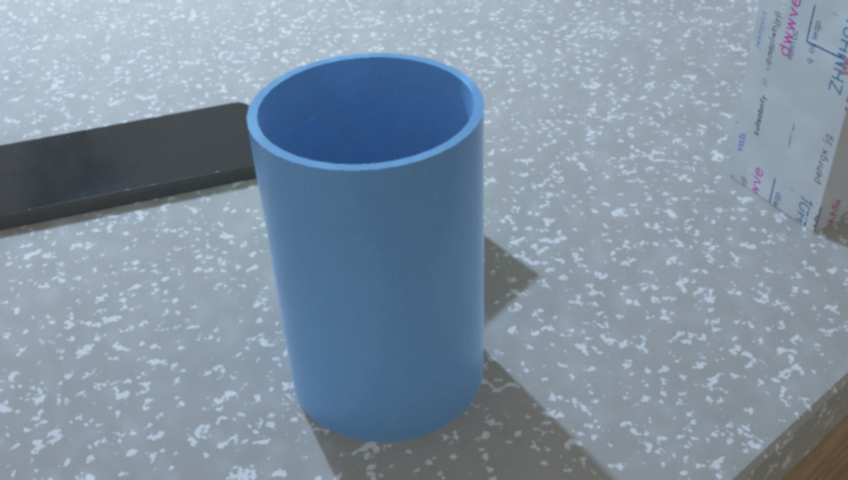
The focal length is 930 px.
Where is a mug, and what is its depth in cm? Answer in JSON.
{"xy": [376, 238], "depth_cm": 26.7}
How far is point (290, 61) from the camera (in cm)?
55.7
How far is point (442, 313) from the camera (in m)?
0.294
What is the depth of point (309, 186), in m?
0.260
